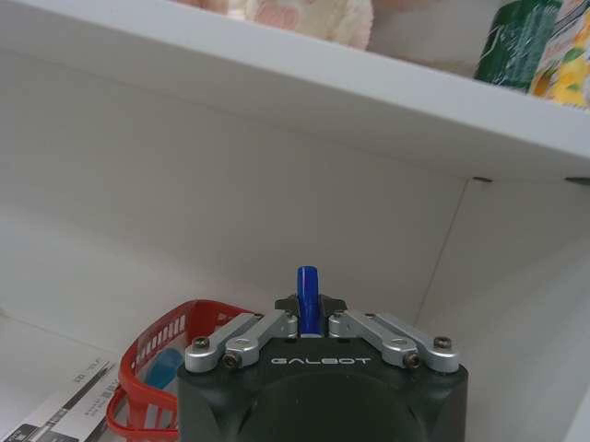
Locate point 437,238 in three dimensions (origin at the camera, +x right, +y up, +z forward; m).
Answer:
(0.131, -0.027, 0.289)

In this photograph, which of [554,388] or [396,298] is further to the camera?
[396,298]

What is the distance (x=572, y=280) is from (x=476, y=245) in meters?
0.09

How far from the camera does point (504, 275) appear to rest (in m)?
0.20

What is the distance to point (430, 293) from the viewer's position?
0.29 metres

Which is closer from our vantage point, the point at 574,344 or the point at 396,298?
the point at 574,344

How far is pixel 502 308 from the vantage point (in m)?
0.19

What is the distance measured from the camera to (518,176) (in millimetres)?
187

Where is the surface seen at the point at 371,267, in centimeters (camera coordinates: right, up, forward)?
(7.6, -5.7, 31.1)

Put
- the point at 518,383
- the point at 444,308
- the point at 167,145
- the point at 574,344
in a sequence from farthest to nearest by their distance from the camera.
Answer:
the point at 167,145
the point at 444,308
the point at 518,383
the point at 574,344

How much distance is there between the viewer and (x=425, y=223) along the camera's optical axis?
289 mm

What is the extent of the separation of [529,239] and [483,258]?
0.05 meters

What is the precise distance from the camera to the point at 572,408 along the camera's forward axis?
133 millimetres

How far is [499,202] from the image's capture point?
0.728 ft

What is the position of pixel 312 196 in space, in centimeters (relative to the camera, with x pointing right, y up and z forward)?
(1.7, 1.1, 29.4)

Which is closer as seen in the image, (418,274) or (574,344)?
(574,344)

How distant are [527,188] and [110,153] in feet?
1.16

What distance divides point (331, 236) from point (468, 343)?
0.14 meters

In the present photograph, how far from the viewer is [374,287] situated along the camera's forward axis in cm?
31.7

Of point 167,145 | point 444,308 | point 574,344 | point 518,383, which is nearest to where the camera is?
point 574,344

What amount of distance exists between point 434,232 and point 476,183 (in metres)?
0.06

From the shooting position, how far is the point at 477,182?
259 mm

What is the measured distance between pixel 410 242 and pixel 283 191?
0.13 meters
